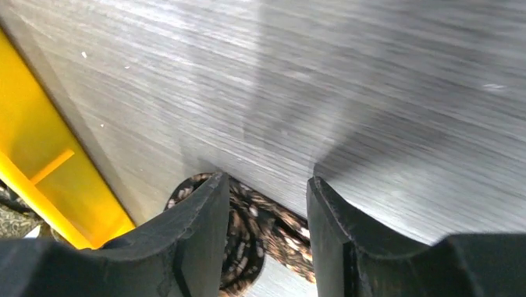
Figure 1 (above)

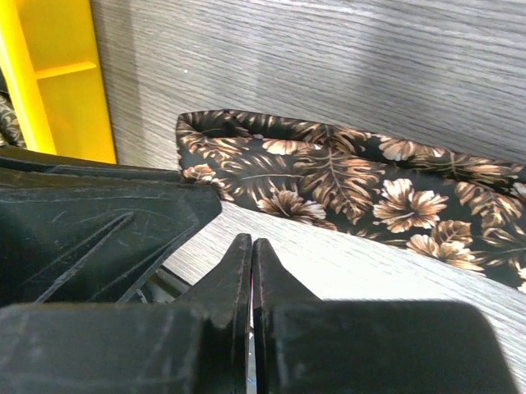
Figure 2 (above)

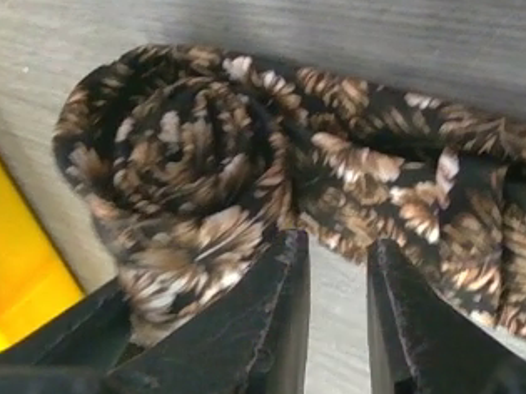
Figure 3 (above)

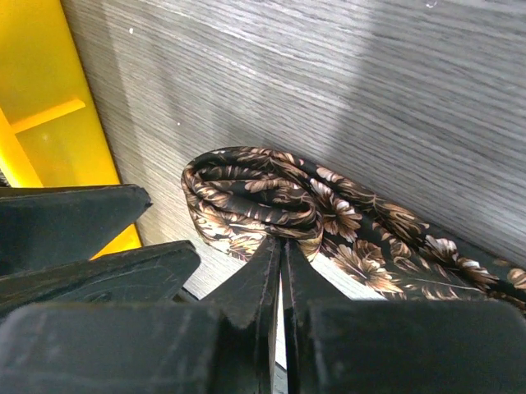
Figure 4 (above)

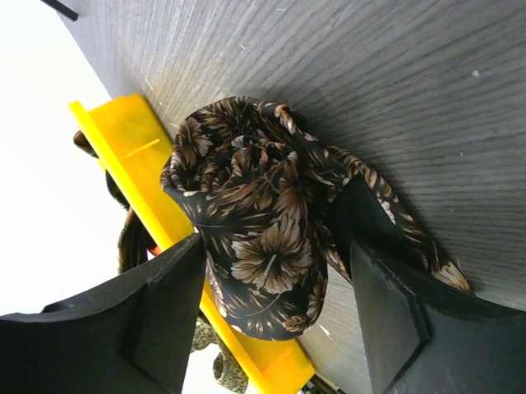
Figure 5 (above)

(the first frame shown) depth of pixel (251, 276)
Depth: 0.181m.
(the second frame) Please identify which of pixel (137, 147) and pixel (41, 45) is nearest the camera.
Going with pixel (41, 45).
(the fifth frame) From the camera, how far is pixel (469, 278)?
Approximately 0.107m.
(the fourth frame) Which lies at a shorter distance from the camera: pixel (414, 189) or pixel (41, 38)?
Closer: pixel (414, 189)
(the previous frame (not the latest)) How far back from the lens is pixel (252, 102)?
About 0.138m.
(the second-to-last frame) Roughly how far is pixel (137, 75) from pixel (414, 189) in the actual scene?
I get 0.142m.
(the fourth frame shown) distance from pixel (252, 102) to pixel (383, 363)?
I get 0.120m.
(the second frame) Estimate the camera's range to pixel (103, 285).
About 0.134m.
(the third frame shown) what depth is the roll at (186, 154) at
It's 0.177m away.
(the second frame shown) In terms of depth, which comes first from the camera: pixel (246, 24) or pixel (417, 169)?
Should be pixel (417, 169).
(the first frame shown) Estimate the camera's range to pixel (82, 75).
0.207m.
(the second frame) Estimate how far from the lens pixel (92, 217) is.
Around 0.122m.
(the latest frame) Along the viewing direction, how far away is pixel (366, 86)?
Maybe 0.100m.
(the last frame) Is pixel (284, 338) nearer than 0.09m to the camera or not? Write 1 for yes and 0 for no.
0
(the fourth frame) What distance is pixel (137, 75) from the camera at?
Close to 0.180m.
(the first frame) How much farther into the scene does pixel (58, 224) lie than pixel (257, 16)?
Approximately 0.195m.
